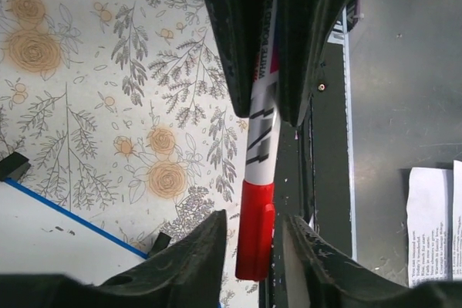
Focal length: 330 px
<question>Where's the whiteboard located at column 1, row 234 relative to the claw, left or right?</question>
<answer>Left</answer>
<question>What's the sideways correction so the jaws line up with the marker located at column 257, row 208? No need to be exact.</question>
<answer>2 mm to the right</answer>
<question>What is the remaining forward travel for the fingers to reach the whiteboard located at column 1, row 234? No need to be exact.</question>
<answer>42 mm</answer>
